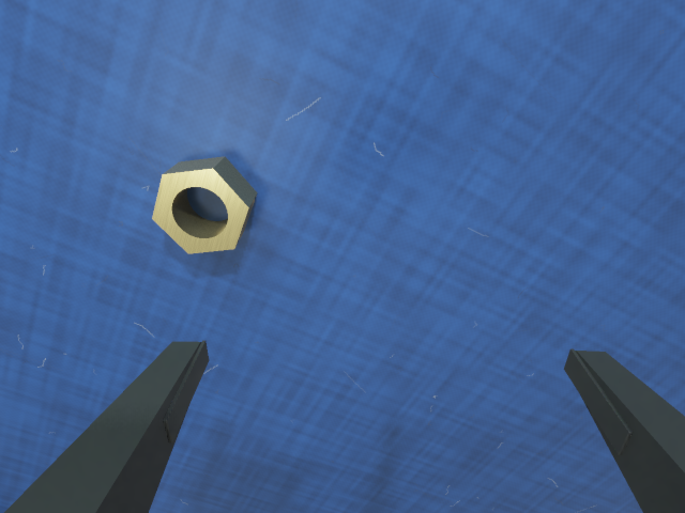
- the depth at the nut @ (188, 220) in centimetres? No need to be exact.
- about 20 cm
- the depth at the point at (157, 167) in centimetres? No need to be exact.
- about 20 cm
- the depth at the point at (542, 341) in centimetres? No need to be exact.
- about 24 cm
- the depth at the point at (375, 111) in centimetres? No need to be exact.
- about 19 cm
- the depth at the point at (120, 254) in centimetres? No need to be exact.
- about 22 cm
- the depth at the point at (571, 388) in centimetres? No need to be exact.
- about 26 cm
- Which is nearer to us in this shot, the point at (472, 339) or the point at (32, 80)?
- the point at (32, 80)
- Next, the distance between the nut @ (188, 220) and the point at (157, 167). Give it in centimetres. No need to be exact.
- about 3 cm
